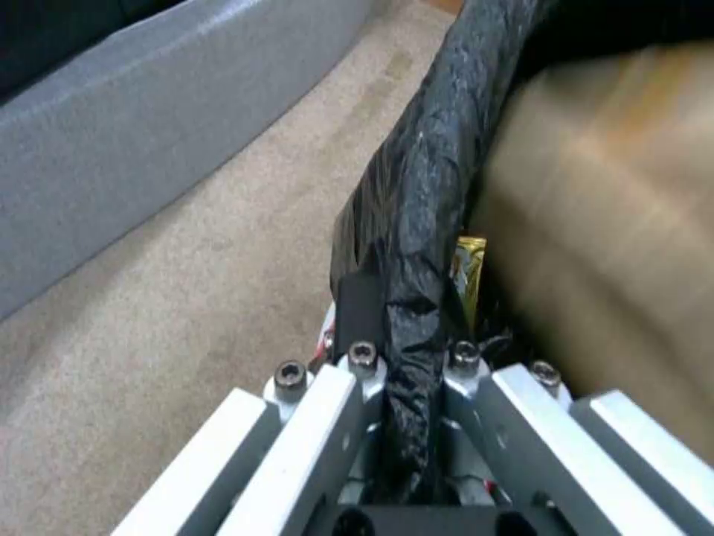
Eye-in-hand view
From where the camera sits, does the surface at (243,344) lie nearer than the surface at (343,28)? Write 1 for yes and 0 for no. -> 1
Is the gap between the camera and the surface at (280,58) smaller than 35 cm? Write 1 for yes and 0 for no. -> 0
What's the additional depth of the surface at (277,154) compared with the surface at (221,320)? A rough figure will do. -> approximately 15 cm
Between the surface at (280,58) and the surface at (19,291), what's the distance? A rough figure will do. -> approximately 41 cm
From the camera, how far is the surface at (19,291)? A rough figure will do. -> approximately 42 cm
